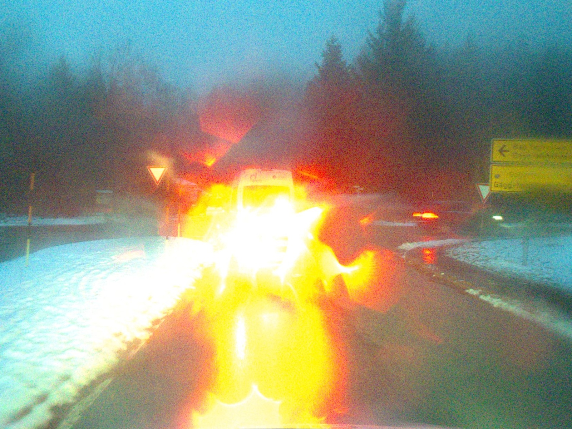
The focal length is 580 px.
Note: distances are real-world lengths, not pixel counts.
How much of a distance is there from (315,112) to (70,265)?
5045 centimetres

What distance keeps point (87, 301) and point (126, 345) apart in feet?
6.62

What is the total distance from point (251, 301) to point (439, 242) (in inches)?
575

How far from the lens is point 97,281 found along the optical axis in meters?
9.94

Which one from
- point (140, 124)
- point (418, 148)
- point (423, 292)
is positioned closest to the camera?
point (423, 292)

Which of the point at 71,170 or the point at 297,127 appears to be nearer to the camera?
the point at 71,170

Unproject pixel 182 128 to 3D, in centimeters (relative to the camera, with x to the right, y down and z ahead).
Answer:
(-419, -329, 2326)

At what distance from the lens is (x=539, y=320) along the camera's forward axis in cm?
816

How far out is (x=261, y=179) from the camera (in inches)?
746

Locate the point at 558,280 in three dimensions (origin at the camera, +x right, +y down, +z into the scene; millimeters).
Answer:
(5791, 1335, 12305)

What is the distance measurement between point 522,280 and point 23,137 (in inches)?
1441

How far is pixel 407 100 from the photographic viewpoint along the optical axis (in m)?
58.1

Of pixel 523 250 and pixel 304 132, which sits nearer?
pixel 523 250

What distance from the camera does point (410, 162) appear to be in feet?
191

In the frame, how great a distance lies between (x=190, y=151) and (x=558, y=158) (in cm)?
1390

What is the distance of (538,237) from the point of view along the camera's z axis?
90.1 ft

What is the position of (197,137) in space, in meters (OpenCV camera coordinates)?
(-3.59, -2.99, 23.40)

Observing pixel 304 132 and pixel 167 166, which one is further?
pixel 304 132

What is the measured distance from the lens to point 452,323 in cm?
814

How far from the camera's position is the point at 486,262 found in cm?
1548

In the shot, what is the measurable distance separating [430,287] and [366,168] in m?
46.8

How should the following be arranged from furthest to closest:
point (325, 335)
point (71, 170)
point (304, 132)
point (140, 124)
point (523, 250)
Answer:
point (304, 132)
point (71, 170)
point (140, 124)
point (523, 250)
point (325, 335)

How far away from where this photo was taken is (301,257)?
36.1ft
